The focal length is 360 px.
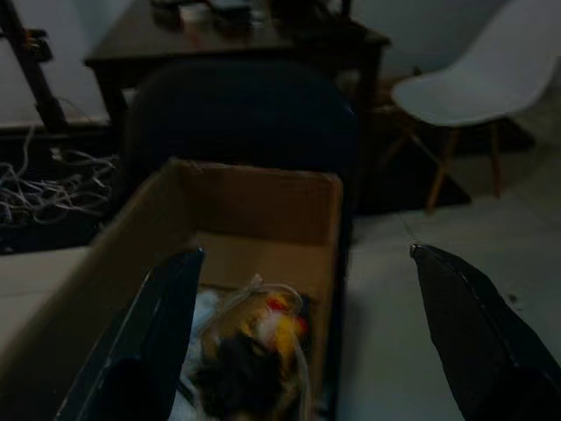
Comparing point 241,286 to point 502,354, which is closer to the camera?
point 502,354

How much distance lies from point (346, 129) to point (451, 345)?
56.7 cm

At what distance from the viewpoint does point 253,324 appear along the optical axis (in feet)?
1.78

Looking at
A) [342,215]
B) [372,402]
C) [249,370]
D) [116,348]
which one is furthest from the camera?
[372,402]

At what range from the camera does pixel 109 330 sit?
0.231 feet

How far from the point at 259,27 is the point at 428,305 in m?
1.02

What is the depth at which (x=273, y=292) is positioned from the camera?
2.063ft

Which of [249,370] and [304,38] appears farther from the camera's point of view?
[304,38]

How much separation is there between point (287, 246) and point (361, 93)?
1.592 ft

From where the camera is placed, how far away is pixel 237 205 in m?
0.69

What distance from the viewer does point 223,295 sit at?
63.2 cm

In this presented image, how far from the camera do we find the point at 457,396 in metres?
0.08

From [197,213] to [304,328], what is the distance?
32.5cm

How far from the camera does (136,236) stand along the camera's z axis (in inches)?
21.10

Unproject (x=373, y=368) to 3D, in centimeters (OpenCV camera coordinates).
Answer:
(25.5, 43.2, 95.1)

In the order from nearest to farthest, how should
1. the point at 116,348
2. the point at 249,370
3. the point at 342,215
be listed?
the point at 116,348, the point at 249,370, the point at 342,215

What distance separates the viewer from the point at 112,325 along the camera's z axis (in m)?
0.07

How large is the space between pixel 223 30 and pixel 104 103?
375mm

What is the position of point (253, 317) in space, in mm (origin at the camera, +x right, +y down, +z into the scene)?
(-42, 182, 593)

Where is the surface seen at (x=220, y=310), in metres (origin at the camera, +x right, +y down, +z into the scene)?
(-0.098, 0.172, 0.598)

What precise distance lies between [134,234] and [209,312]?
177 mm

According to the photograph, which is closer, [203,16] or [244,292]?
[244,292]

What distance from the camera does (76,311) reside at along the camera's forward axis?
416 millimetres
